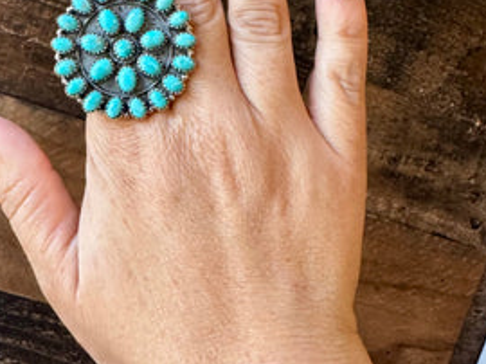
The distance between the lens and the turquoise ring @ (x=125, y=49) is 35.4cm.
